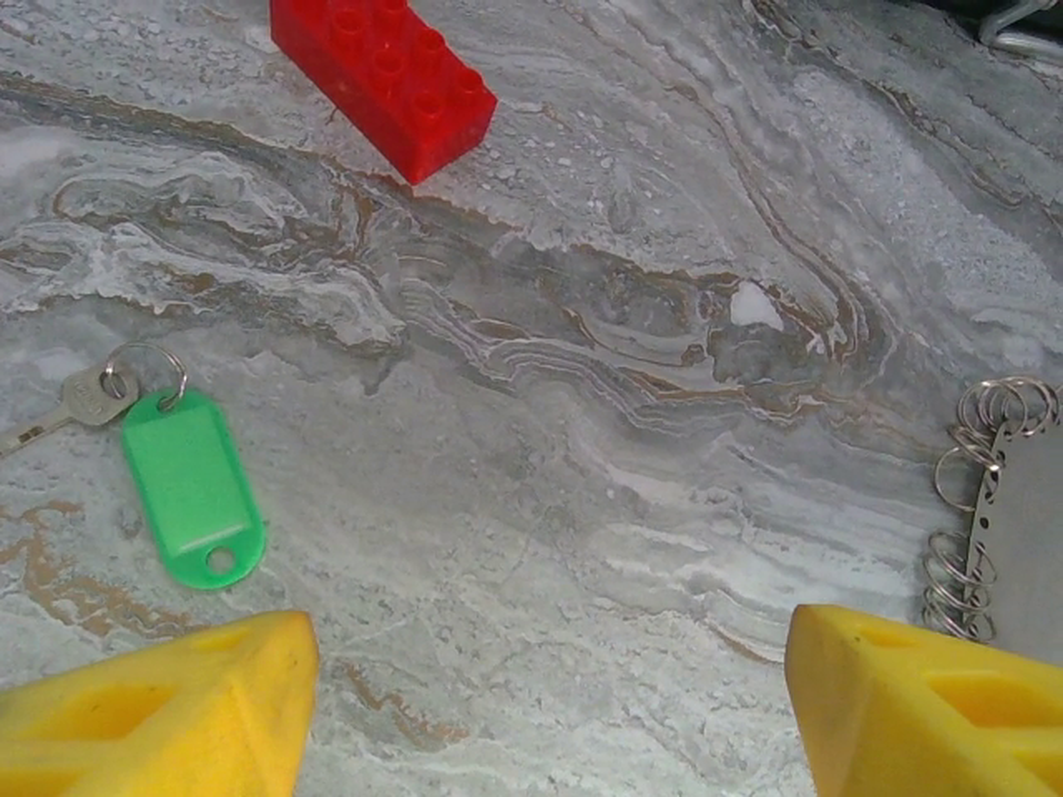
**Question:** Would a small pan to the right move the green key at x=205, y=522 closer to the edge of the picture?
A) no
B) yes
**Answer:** B)

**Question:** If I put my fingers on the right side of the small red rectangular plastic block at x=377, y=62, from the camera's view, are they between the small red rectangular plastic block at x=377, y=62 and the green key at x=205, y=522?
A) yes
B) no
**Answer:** B)

